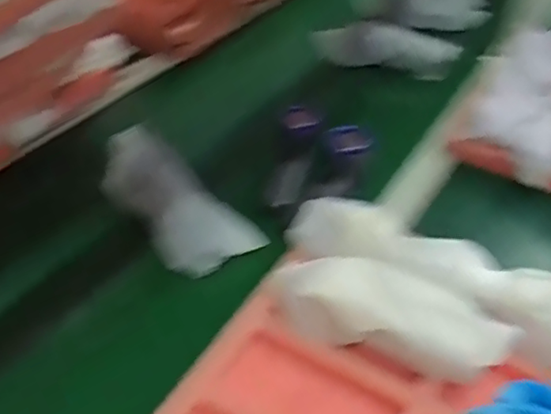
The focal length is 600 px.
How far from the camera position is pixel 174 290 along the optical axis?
79.6 centimetres

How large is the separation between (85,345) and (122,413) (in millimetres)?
97

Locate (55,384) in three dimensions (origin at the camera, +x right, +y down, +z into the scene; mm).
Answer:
(-271, 218, 742)

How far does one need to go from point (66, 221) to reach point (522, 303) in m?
0.56

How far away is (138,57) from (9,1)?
0.29m

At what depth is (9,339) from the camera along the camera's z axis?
73.3 cm

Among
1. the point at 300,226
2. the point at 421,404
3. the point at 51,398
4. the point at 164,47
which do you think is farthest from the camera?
the point at 164,47

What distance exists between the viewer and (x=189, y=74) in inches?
44.44

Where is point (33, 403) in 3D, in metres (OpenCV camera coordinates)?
(-0.292, 0.237, 0.726)

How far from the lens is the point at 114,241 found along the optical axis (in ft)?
2.62

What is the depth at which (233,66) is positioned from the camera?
1125mm

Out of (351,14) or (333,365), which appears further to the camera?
(351,14)

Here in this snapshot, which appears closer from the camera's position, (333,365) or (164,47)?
(333,365)

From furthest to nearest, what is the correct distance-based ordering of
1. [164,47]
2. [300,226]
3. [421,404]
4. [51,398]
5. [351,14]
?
[351,14] > [164,47] > [51,398] > [300,226] > [421,404]

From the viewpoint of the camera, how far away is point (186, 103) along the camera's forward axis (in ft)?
3.77

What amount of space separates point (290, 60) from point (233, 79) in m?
0.11

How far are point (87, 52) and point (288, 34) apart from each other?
1.349 ft

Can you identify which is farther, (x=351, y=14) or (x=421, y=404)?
(x=351, y=14)

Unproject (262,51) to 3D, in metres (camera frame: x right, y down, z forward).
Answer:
(-0.023, -0.287, 1.109)

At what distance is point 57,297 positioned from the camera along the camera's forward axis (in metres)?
0.77

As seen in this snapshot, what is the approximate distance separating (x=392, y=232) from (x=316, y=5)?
628mm

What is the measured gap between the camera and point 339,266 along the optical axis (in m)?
0.52

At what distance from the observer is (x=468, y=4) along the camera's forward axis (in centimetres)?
106.5
